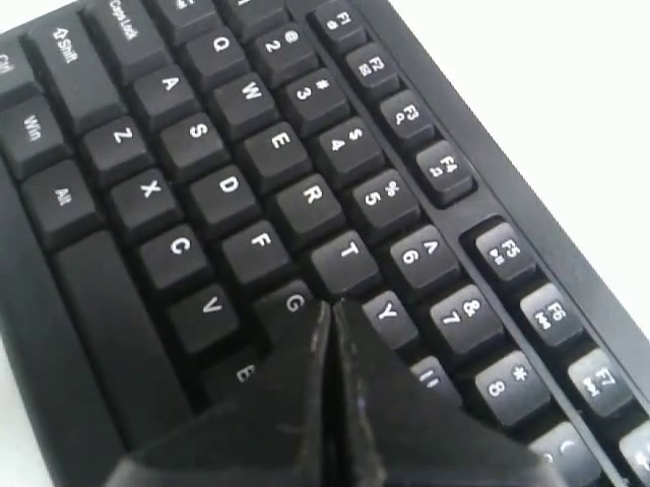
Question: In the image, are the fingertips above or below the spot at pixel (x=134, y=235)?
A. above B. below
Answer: B.

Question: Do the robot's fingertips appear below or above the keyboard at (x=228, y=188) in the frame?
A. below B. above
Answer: A.

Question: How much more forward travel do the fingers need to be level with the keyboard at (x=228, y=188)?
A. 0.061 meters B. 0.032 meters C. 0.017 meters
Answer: B.

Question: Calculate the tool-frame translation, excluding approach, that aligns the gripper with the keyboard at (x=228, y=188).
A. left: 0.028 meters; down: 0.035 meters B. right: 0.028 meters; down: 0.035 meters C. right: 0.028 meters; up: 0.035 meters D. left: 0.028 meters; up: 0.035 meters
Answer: D.

